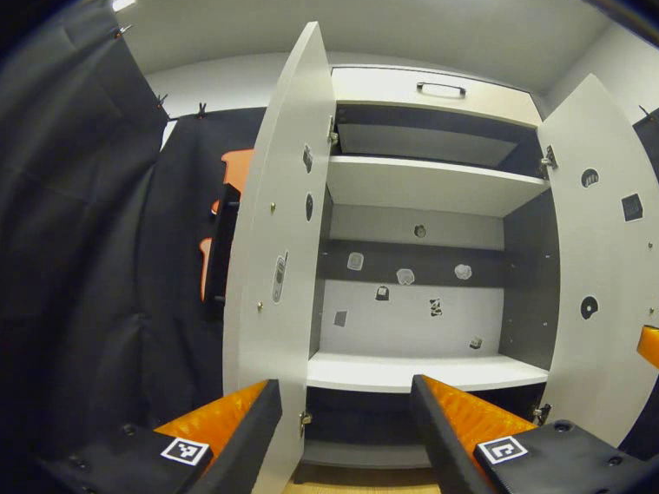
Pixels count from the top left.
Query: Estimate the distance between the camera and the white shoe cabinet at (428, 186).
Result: 58.0 cm
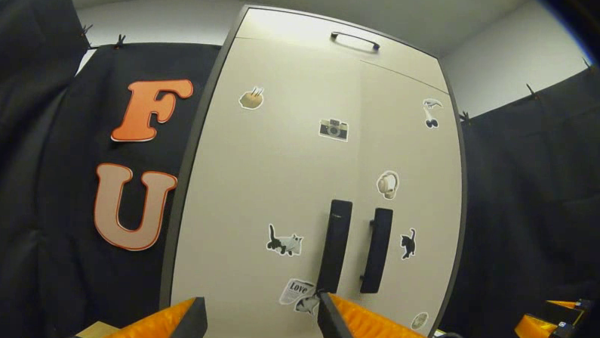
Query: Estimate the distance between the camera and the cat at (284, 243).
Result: 33.1 cm
